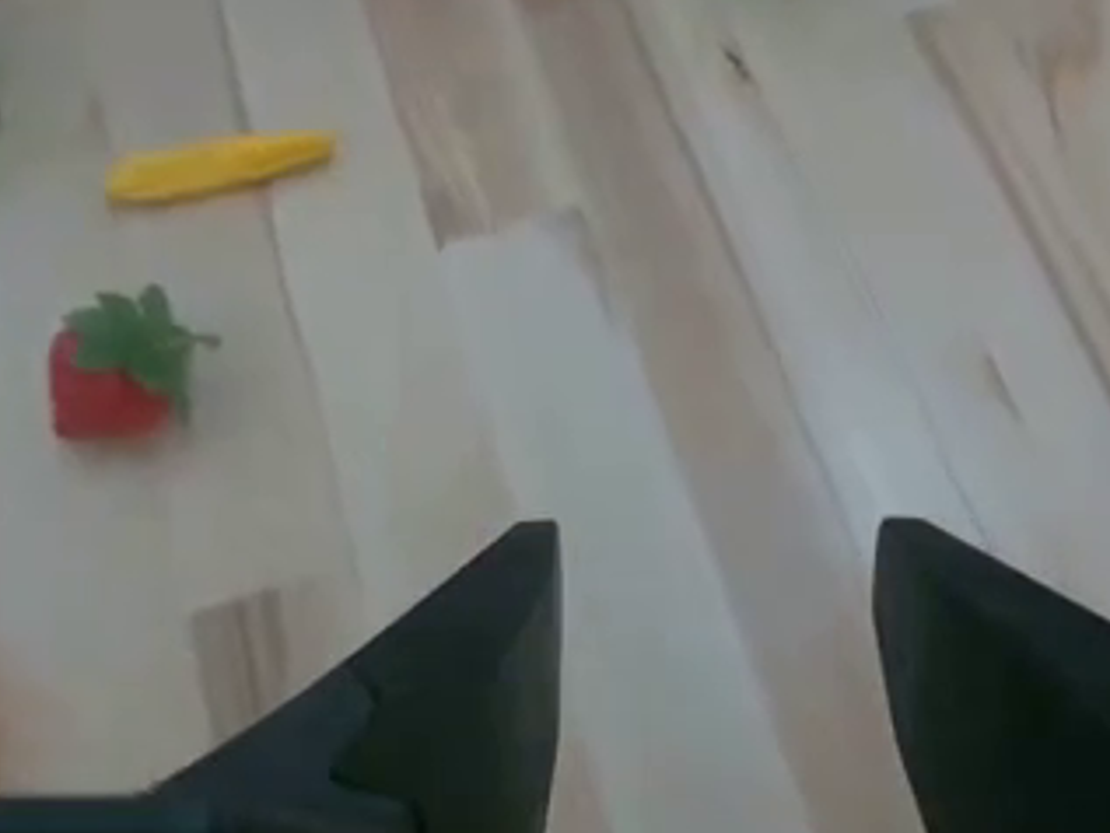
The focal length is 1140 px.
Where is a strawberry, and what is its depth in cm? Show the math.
Pixel: (124, 344)
Edges: (133, 299), (133, 435)
Apparent size = 435 - 299 = 136 px
Actual size ≈ 3.6 cm
Depth = focal length * actual size / apparent size = 1140 * 3.6 / 136 = 30.2 cm
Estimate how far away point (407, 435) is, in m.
0.306
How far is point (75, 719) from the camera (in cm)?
28.3
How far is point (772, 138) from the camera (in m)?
0.334
